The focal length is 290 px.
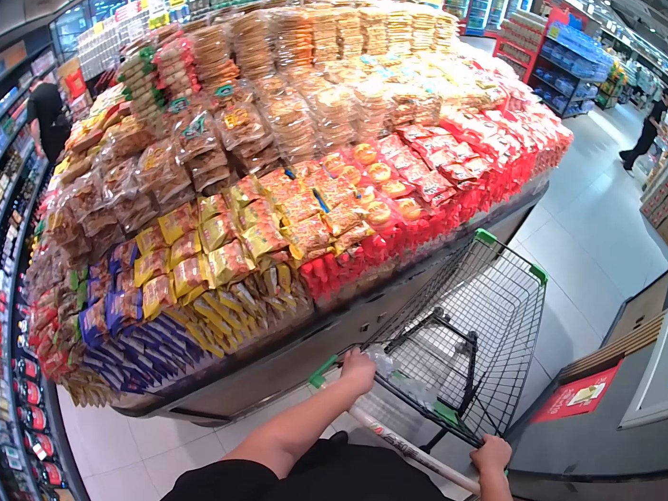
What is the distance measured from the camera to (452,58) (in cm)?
86.7

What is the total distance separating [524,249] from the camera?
1858 mm

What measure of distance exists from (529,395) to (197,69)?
2.05 m

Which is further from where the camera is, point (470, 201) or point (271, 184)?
point (470, 201)

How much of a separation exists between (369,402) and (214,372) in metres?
0.91

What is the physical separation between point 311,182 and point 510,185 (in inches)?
28.15

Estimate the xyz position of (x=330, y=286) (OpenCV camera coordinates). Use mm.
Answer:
(-9, 86, 705)

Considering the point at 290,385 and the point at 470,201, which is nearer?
the point at 470,201

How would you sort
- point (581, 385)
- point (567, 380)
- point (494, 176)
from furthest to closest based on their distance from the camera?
point (567, 380), point (581, 385), point (494, 176)

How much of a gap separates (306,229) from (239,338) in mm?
342

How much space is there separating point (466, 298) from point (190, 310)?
110.3 cm

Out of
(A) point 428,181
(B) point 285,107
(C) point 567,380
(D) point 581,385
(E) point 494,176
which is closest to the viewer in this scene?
(B) point 285,107

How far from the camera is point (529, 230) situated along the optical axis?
198.4 cm

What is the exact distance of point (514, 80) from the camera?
86.7 cm

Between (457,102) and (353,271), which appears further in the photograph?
(457,102)

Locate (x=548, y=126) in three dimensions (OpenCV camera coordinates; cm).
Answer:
(90.9, -55.0, 92.8)

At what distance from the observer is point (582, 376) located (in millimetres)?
1051

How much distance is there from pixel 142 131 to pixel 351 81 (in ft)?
1.86

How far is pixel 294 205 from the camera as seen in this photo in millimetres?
600

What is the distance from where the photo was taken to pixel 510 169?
809mm

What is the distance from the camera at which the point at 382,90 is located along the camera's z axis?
0.65 metres

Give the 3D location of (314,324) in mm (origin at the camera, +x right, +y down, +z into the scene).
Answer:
(-66, 245, 947)

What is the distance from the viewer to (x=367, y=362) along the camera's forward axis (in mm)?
628
